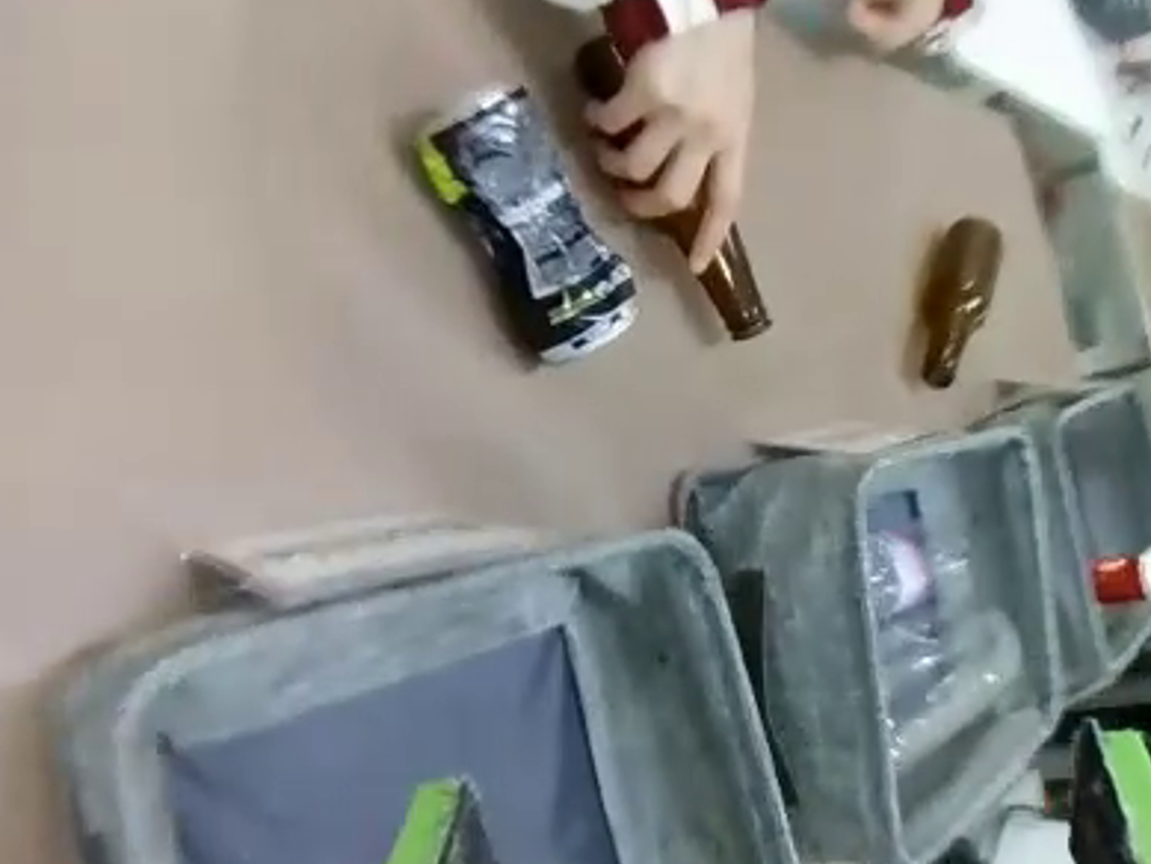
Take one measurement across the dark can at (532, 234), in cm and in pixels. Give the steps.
True span: about 12.9 cm
Opposite edges: (459, 104), (595, 347)
Span in pixels = sqrt((595 - 459)^2 + (347 - 104)^2) = 278 px
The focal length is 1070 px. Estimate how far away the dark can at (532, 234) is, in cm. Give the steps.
Distance = focal length * true span / span in pixels = 1070 * 12.9 / 278 = 49.7 cm
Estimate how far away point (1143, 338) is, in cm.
206.7
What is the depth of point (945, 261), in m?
0.89
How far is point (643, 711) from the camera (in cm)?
51.5
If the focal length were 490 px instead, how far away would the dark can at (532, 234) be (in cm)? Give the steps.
Distance = focal length * true span / span in pixels = 490 * 12.9 / 278 = 22.7 cm
